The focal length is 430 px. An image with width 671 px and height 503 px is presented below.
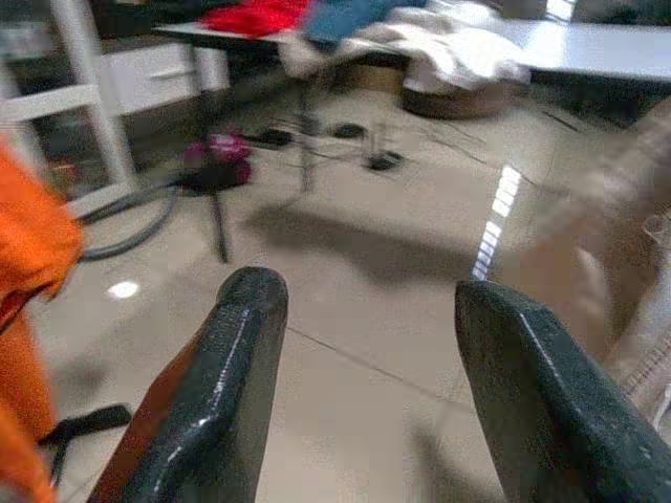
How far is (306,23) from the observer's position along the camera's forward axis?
819 mm

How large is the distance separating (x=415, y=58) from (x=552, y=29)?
565 mm

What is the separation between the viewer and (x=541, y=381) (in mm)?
63

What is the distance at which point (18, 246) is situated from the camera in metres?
0.510

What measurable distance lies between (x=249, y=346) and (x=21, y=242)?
1.922 ft

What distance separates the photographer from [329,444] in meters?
0.841

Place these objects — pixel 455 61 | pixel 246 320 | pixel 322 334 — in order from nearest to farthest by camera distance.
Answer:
1. pixel 246 320
2. pixel 455 61
3. pixel 322 334

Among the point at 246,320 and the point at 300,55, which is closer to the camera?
the point at 246,320

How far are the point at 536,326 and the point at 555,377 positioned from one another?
1.0cm

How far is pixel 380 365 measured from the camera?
0.997m

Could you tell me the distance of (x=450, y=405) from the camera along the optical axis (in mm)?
926

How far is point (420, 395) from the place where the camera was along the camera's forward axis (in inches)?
36.90

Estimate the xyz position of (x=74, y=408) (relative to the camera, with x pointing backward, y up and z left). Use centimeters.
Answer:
(-87.9, -32.6, 55.5)

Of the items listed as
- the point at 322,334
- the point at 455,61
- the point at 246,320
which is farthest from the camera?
the point at 322,334

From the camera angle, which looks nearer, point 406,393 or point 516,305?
point 516,305

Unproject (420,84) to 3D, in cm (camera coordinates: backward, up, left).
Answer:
(-76.2, 30.2, -14.5)

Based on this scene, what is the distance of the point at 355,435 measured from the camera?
2.815 ft

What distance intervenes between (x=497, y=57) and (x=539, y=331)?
30.54 inches

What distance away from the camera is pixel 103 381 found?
92.7cm

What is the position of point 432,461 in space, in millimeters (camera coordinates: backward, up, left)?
(-828, -410, -180)

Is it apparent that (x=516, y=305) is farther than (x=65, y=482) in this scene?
No

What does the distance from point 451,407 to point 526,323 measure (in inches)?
36.78

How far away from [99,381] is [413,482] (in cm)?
69.8
